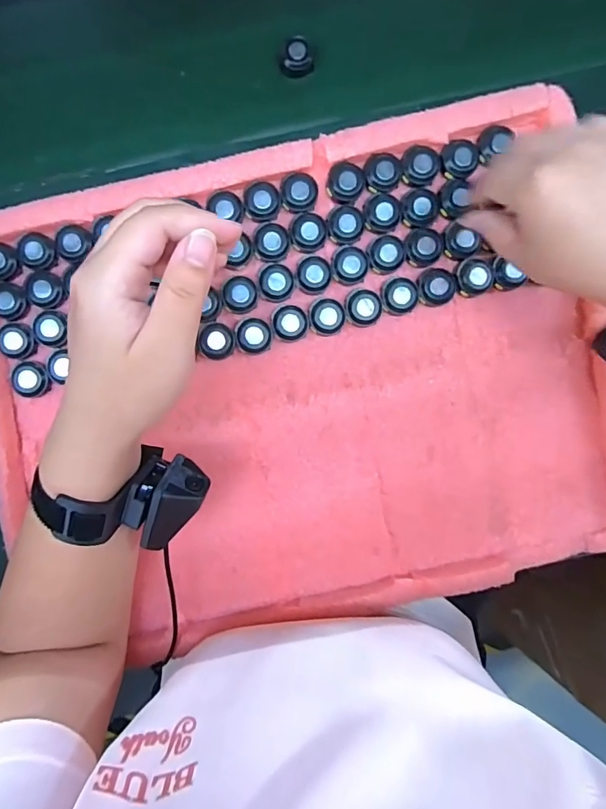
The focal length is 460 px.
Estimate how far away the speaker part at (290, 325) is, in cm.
37.1
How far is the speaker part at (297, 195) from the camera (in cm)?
36.5
